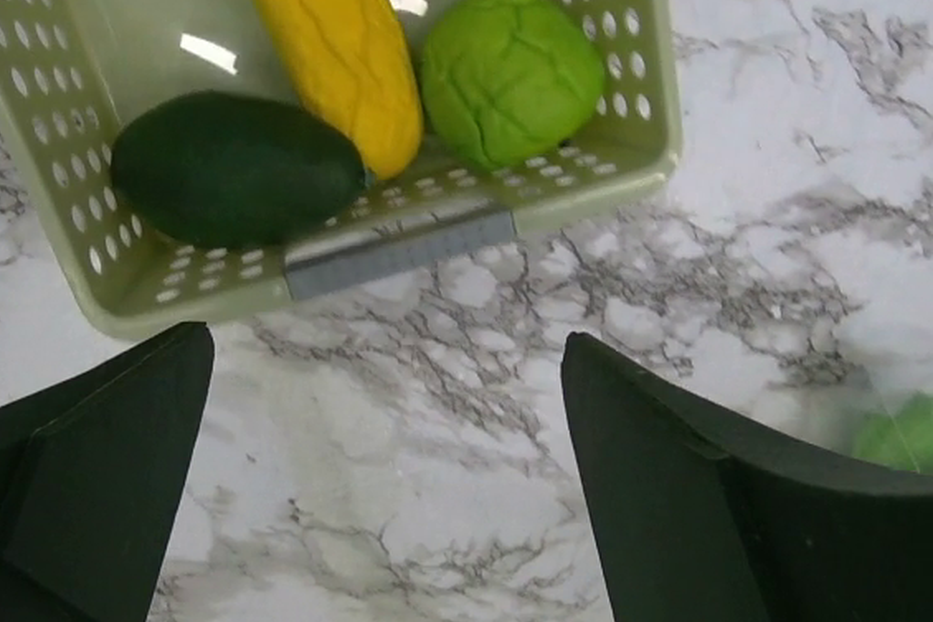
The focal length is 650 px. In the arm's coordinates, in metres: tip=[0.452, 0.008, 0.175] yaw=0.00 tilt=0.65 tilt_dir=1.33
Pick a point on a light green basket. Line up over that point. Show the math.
Light green basket: at (623, 45)
Going straight down, the gripper lands at: (351, 272)
Gap right in the image ≈ 0.099 m
Gap up in the image ≈ 0.075 m
Image right, in the arm's axes = (cos(yaw), sin(yaw)) = (cos(0.00), sin(0.00)) = (1.000, 0.000)
Image up, in the arm's axes = (-sin(yaw), cos(yaw)) = (0.000, 1.000)
Move = gap right * image right + gap up * image up = 0.099 * (1.000, 0.000) + 0.075 * (0.000, 1.000) = (0.099, 0.075) m
Goal = tip + move = (0.452, 0.008) + (0.099, 0.075) = (0.551, 0.083) m
Distance to move = sqrt(0.099^2 + 0.075^2) = 0.124 m
Lined up before the move (within 0.02 m)? 0.124 >= 0.02, so no
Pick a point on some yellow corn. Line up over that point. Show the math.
Yellow corn: at (326, 12)
Going straight down, the gripper lands at: (351, 272)
Gap right in the image ≈ -0.004 m
Gap up in the image ≈ 0.086 m
Image right, in the arm's axes = (cos(yaw), sin(yaw)) = (cos(0.00), sin(0.00)) = (1.000, 0.000)
Image up, in the arm's axes = (-sin(yaw), cos(yaw)) = (0.000, 1.000)
Move = gap right * image right + gap up * image up = -0.004 * (1.000, 0.000) + 0.086 * (0.000, 1.000) = (-0.004, 0.086) m
Goal = tip + move = (0.452, 0.008) + (-0.004, 0.086) = (0.448, 0.094) m
Distance to move = sqrt((-0.004)^2 + 0.086^2) = 0.086 m
Lined up before the move (within 0.02 m)? 0.086 >= 0.02, so no
